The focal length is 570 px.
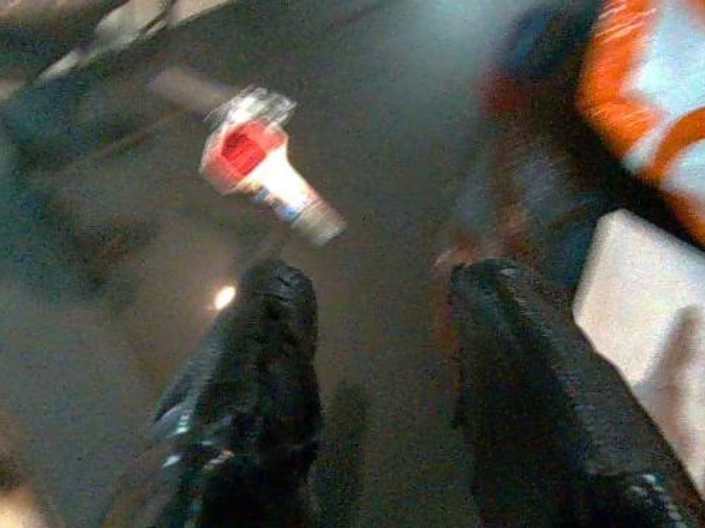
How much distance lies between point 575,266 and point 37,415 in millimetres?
171

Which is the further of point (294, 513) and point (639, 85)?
point (639, 85)

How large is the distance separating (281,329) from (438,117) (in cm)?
15.0

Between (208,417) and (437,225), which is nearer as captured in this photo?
(208,417)

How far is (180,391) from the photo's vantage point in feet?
0.231

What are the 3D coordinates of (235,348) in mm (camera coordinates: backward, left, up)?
(-73, 15, -11)

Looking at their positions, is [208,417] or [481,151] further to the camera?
[481,151]

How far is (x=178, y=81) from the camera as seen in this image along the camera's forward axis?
0.636 feet

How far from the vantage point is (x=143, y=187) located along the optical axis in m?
0.176

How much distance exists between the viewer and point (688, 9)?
177 millimetres

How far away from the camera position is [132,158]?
17.9cm

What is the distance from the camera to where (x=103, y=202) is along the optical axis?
17.3 cm

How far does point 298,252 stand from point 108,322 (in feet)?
0.194

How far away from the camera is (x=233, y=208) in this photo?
0.178m

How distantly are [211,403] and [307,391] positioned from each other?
1.8 cm

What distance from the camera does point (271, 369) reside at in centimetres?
7.3

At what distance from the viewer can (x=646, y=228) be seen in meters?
0.208

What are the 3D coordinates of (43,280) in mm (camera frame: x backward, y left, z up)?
(-163, 90, -5)

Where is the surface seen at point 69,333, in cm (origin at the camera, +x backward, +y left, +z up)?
(-15.8, 7.9, -2.0)

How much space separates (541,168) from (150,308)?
0.144 m
